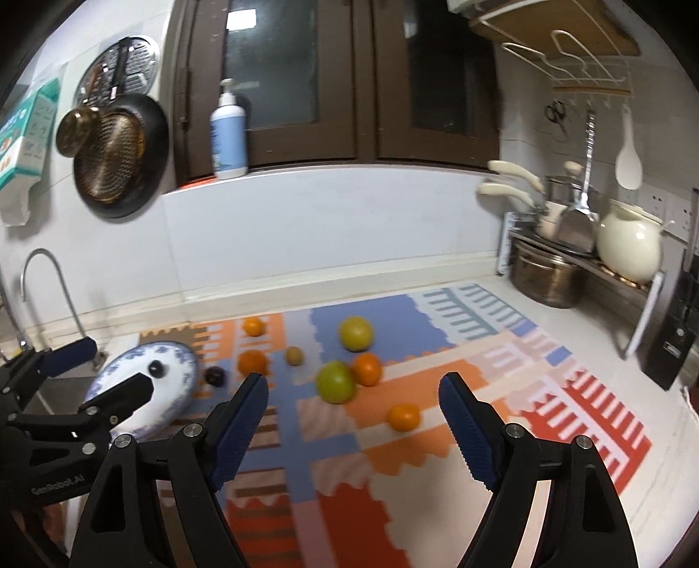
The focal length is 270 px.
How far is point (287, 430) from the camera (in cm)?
25.8
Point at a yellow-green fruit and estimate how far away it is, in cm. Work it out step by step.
Pixel: (356, 333)
Endpoints: (338, 334), (374, 334)
Size in pixels = 374 - 338 = 36 px
True size ≈ 4.9 cm
Depth = focal length · true size / size in pixels = 270 · 4.9 / 36 = 36.8 cm
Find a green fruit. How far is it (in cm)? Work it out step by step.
Pixel: (335, 381)
Endpoints: (326, 363), (343, 403)
Size in pixels = √((343 - 326)² + (403 - 363)²) = 43 px
True size ≈ 4.8 cm
Depth = focal length · true size / size in pixels = 270 · 4.8 / 43 = 30.1 cm
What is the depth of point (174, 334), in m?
0.404
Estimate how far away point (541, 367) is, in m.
0.315
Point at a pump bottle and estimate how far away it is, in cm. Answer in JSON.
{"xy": [228, 136], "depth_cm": 34.7}
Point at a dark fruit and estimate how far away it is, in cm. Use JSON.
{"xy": [215, 375], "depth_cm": 30.3}
